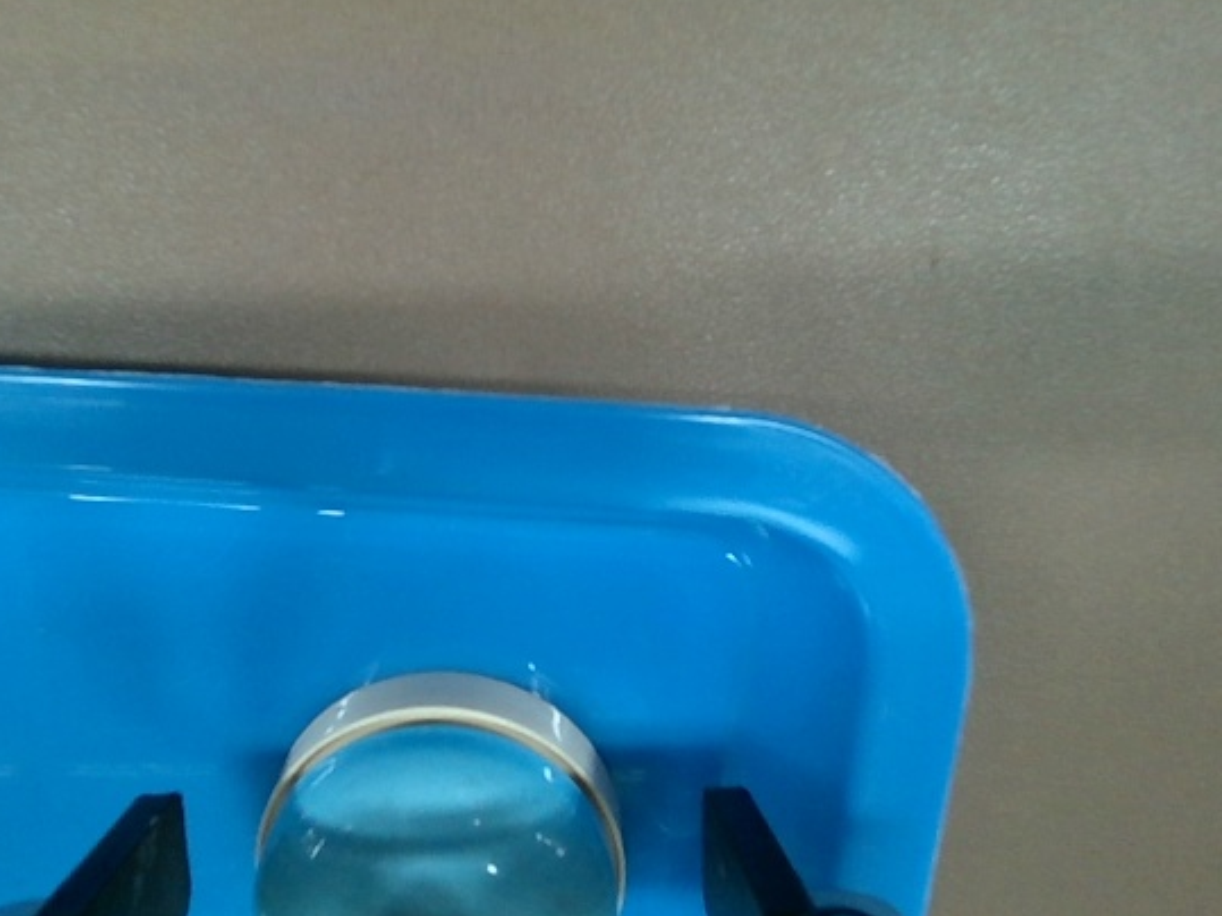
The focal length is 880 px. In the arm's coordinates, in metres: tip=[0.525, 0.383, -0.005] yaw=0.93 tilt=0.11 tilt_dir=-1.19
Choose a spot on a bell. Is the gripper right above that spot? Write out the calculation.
Bell: at (443, 844)
Where the gripper would land: (444, 805)
Offset right in the image ≈ 0.004 m
Offset up in the image ≈ 0.015 m (measured in the arm's xy plane; from this camera angle, the point appears below the landing spot)
Image right, in the arm's axes = (cos(yaw), sin(yaw)) = (cos(0.93), sin(0.93)) = (0.598, 0.802)
Image up, in the arm's axes = (-sin(yaw), cos(yaw)) = (-0.802, 0.598)
Move = offset right × image right + offset up × image up = 0.004 × (0.598, 0.802) + 0.015 × (-0.802, 0.598) = (-0.010, 0.012) m
Target = tip + move = (0.525, 0.383) + (-0.010, 0.012) = (0.515, 0.395) m
Distance to move = √((-0.010)² + 0.012²) = 0.016 m
Lined up (within 0.02 m)? 0.016 < 0.02, so yes
